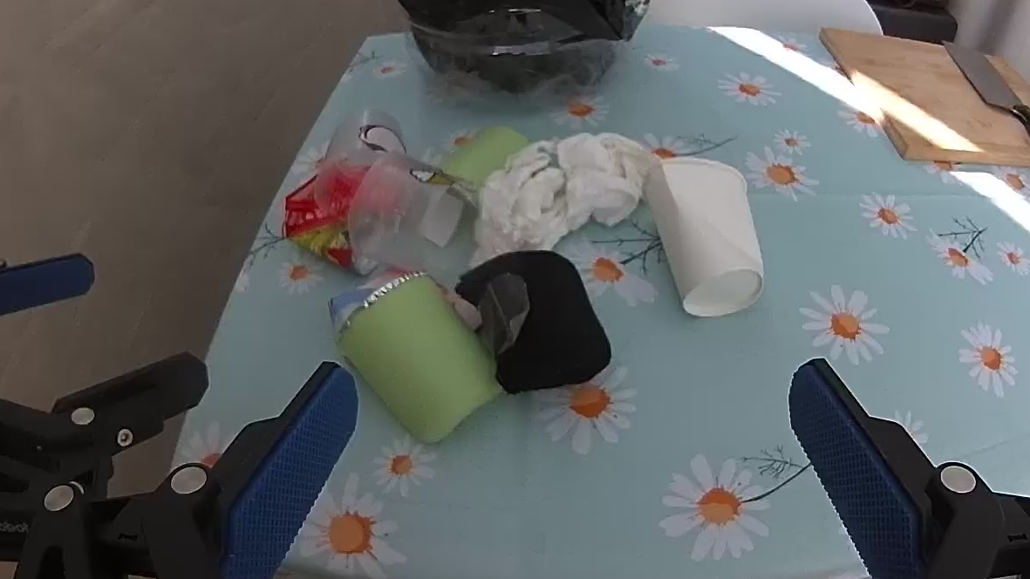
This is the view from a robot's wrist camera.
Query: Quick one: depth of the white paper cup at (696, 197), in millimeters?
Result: The camera is 332mm from the white paper cup at (696, 197).
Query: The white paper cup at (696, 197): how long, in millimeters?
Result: around 106mm
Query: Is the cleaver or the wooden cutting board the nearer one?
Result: The wooden cutting board.
